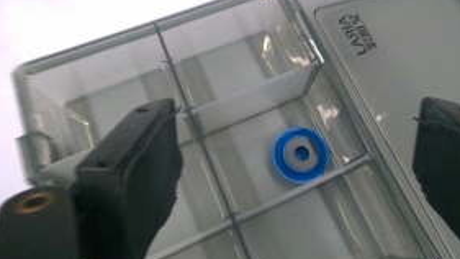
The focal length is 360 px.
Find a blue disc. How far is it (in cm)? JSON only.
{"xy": [300, 149], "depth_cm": 19.0}
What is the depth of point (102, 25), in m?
0.21
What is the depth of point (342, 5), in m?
0.21
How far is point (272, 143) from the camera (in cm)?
19.3
